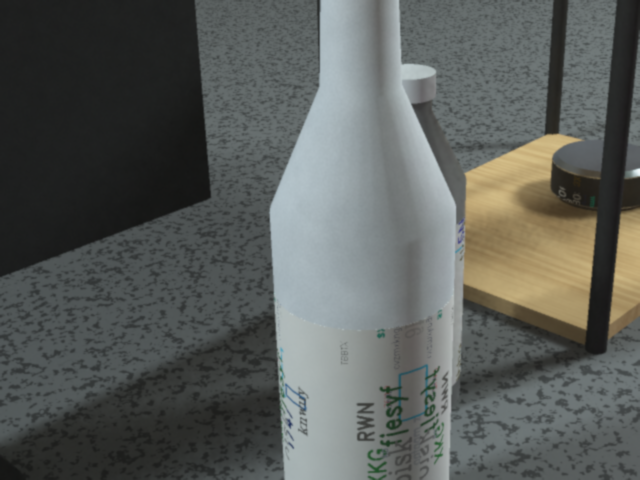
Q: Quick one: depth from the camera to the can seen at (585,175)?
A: 82.0 centimetres
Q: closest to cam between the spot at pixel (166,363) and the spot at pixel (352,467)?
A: the spot at pixel (352,467)
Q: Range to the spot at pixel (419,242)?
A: 38.7 centimetres
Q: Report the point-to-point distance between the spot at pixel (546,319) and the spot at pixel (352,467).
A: 29.5 centimetres
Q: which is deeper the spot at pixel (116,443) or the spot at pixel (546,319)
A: the spot at pixel (546,319)
